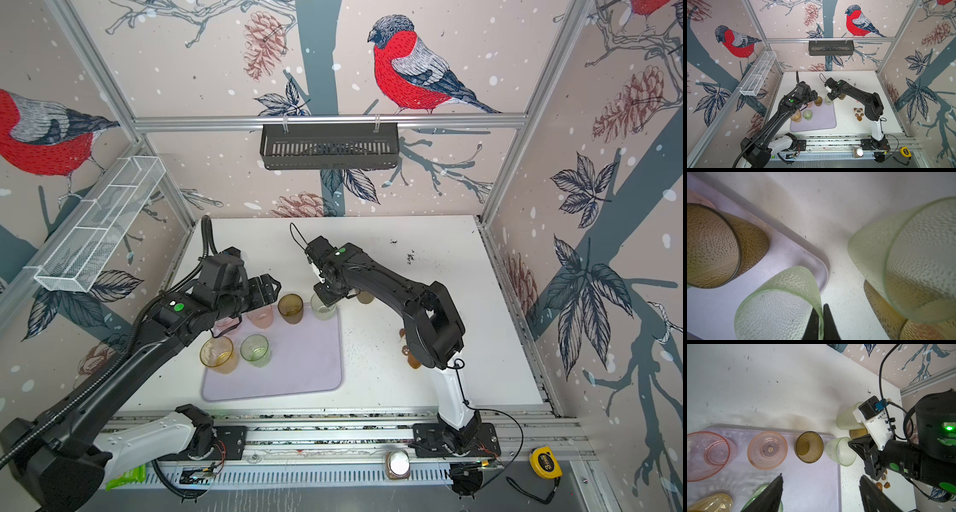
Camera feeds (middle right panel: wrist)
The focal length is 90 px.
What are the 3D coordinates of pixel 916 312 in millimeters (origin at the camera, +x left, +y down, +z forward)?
(-76, 43, 75)

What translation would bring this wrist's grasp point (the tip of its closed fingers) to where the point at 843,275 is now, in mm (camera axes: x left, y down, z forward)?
(-44, -14, 83)

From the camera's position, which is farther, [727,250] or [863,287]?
[863,287]

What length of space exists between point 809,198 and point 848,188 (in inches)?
2.52

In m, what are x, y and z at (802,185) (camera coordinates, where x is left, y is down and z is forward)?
(0.030, -0.102, 0.148)

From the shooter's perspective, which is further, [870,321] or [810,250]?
[870,321]

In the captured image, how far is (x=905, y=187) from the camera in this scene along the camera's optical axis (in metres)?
0.155

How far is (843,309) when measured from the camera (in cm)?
19.0

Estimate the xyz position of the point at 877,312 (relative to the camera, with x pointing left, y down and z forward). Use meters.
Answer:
(-0.076, 0.074, 0.128)

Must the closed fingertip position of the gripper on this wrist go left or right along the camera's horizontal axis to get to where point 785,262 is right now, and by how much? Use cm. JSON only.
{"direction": "left", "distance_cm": 6.2}

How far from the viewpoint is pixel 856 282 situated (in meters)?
0.181

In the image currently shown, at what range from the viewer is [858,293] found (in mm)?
185

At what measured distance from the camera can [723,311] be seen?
0.586 feet

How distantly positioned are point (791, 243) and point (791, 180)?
0.305 feet

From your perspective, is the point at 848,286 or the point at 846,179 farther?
the point at 848,286

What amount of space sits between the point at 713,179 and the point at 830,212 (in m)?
0.184

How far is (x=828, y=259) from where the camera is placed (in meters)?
0.171

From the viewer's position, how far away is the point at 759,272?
167mm

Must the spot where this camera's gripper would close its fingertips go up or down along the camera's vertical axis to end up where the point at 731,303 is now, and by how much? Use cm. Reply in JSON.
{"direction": "down", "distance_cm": 3.5}

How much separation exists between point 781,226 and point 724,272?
94 millimetres

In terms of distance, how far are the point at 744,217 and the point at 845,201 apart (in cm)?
16.4

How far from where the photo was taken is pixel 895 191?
15.5 centimetres

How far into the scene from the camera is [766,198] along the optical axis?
0.492ft

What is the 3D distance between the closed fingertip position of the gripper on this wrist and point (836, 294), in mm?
97

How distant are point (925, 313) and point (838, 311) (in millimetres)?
141
